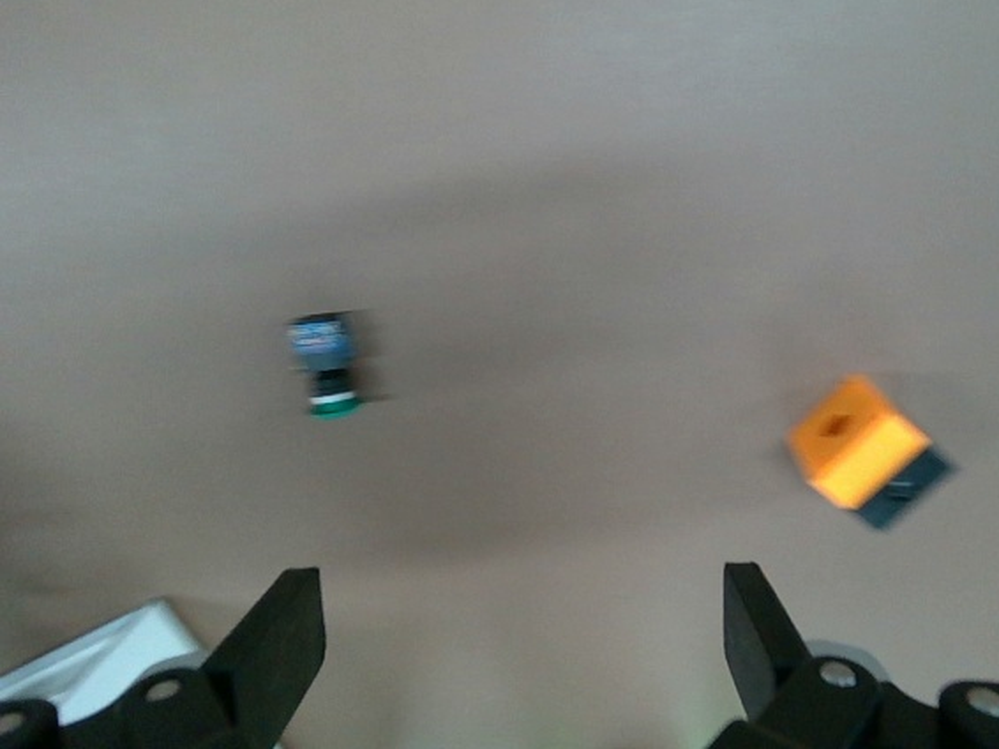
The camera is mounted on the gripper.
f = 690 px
Input: After a horizontal flip of the picture, would the orange cube near 860,444 sit further to the left or right than the button near 327,364?
Output: Left
Input: Scanning this image left to right, as in English, would you reach the orange cube near 860,444 after or before the centre?
Output: After
